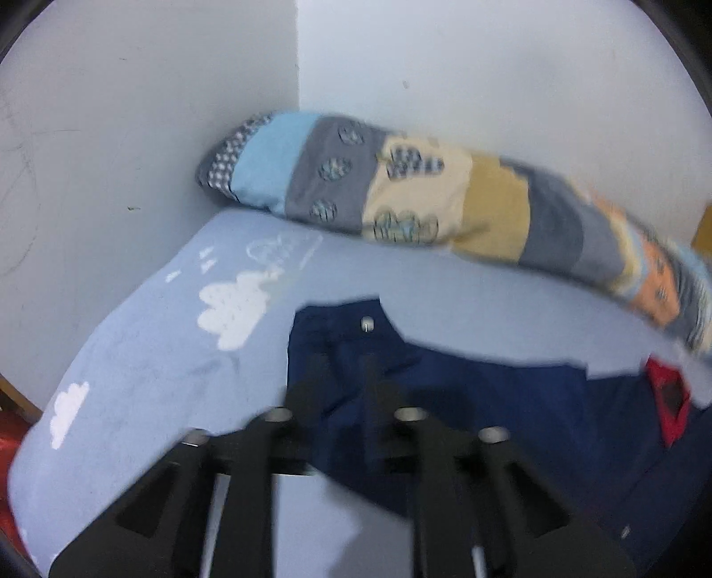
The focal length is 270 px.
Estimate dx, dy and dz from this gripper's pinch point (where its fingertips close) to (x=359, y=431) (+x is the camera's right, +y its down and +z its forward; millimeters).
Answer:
(15, 90, 91)

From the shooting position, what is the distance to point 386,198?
1.356ft

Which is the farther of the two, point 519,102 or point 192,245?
point 519,102

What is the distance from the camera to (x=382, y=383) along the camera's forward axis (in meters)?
0.098

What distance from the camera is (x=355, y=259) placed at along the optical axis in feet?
1.395

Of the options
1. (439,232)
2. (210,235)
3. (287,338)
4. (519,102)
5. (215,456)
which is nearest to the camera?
(215,456)

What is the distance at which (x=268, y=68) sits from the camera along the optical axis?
1.871ft

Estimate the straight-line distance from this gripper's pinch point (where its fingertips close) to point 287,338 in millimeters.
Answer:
192

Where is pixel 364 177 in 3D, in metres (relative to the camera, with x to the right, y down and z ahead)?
(0.036, -0.186, 0.414)

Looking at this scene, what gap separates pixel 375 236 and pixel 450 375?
0.266 metres

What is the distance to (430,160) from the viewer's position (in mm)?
410

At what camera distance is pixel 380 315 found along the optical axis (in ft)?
1.026

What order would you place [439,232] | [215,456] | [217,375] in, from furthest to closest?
[439,232] → [217,375] → [215,456]

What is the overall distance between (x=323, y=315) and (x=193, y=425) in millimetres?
190

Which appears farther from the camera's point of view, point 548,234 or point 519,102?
point 519,102

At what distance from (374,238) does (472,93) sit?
0.656 m

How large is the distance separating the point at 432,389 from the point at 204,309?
29.9 centimetres

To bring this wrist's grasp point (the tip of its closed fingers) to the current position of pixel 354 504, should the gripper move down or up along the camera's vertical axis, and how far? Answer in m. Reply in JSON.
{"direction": "down", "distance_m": 0.144}

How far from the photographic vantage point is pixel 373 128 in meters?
0.465

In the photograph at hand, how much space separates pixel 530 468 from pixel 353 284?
0.340 metres

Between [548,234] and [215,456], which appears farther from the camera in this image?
[548,234]

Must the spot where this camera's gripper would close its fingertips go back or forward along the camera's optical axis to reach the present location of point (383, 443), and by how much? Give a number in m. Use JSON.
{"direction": "back", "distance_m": 0.058}

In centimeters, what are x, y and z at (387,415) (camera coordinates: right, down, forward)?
(1.4, 3.9, 8.0)

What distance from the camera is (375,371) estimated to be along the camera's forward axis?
4.14 inches

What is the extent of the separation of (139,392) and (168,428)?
65 millimetres

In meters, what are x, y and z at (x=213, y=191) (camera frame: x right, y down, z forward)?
(-0.291, -0.229, 0.541)

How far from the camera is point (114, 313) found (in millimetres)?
319
